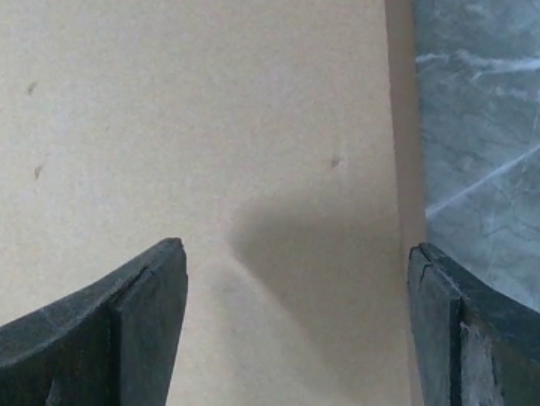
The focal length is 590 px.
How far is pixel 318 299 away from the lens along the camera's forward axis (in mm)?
154

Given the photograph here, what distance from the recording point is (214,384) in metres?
0.170

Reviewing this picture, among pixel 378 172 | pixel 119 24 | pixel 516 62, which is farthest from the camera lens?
pixel 516 62

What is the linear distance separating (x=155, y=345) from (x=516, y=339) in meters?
0.072

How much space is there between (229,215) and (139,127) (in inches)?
1.43

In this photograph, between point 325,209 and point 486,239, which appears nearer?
point 325,209

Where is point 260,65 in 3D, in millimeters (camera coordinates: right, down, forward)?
(-2, -35, 152)

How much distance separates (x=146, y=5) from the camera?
0.529 ft

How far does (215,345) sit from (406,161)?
0.241ft

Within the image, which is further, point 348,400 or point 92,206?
point 92,206

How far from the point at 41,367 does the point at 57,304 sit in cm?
3.0

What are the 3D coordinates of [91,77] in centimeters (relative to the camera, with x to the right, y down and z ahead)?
(-5.1, -3.6, 17.2)

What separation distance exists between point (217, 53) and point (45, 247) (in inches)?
3.22

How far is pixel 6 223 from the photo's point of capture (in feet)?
0.628

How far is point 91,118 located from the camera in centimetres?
17.4

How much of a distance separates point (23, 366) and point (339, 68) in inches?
3.89

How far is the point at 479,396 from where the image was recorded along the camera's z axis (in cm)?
8.0

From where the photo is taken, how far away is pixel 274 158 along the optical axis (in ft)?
0.504

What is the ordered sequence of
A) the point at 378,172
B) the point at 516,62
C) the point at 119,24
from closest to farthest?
the point at 378,172 → the point at 119,24 → the point at 516,62

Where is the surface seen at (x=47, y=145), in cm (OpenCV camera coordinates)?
(-6.6, -1.7, 18.1)

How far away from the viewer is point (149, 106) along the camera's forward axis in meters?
0.166

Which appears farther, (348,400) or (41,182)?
(41,182)

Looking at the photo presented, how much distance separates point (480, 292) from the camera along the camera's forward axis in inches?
4.08
